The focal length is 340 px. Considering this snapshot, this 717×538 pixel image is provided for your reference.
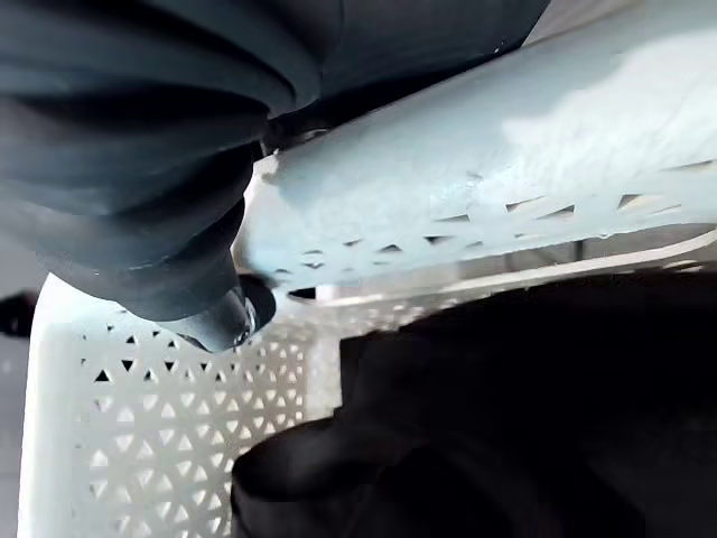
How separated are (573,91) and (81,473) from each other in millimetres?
233

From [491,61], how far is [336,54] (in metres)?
0.038

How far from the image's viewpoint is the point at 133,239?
5.2 cm

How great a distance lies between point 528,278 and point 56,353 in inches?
9.48

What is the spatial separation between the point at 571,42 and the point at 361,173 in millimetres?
48

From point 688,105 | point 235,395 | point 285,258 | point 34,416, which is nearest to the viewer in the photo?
point 688,105

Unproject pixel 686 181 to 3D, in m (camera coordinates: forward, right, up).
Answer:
(0.071, 0.072, 0.021)

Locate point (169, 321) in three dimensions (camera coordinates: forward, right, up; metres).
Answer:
(0.077, -0.041, -0.009)

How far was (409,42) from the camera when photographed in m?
0.083

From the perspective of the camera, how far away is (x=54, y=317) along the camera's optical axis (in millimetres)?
155

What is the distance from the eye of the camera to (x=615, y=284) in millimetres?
151

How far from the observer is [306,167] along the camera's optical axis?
0.076 meters

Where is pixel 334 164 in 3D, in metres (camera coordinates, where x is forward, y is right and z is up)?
(0.073, -0.003, 0.025)

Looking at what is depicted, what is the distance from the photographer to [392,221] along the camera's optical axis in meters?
0.083

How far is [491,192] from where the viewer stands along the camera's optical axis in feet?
0.250

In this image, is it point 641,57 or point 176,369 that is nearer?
point 641,57

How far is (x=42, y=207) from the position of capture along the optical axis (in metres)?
0.048

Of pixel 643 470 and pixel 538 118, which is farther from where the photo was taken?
pixel 643 470

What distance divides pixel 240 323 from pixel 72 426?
123 millimetres

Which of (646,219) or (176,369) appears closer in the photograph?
(646,219)

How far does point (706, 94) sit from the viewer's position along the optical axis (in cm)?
6.0

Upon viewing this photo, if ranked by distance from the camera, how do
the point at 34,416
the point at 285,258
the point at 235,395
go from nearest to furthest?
the point at 285,258
the point at 34,416
the point at 235,395
